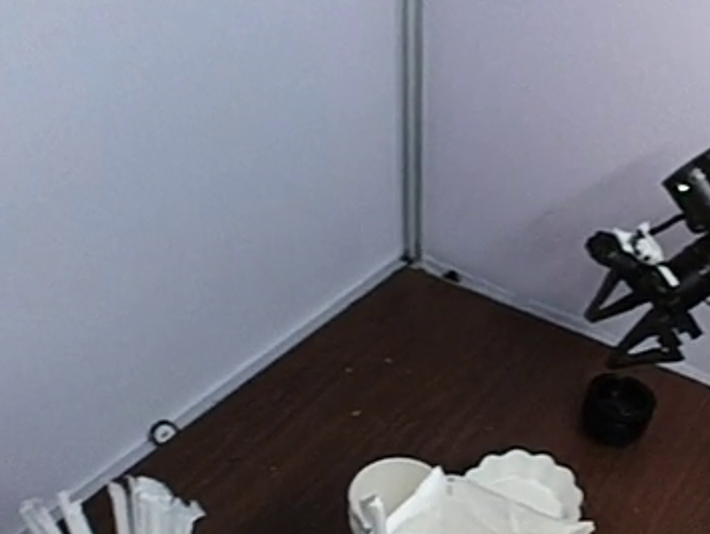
- farther item, pixel (x=11, y=482) vs pixel (x=552, y=155): pixel (x=552, y=155)
- measured depth of pixel (x=297, y=418): 86.5 cm
- pixel (x=688, y=109) distance to camera: 78.2 cm
- farther target (pixel (x=668, y=159), pixel (x=704, y=17)): pixel (x=668, y=159)
- depth reading for pixel (x=700, y=55): 73.8 cm
- distance from pixel (x=552, y=155) to pixel (x=688, y=109): 22.4 cm
